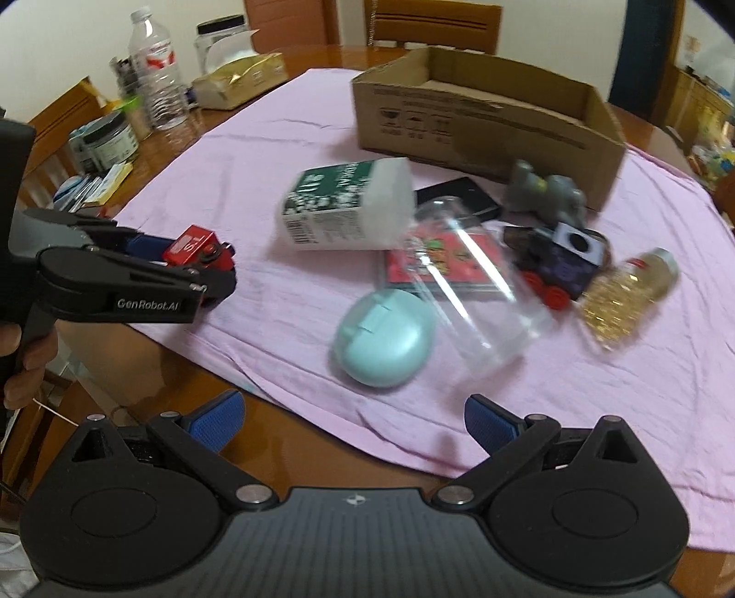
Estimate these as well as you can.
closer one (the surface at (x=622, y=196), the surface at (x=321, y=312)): The surface at (x=321, y=312).
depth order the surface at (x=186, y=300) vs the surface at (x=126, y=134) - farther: The surface at (x=126, y=134).
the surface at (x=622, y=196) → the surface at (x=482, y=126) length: 0.183 m.
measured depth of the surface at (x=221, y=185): 0.299 m.
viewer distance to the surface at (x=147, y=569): 0.032 m.
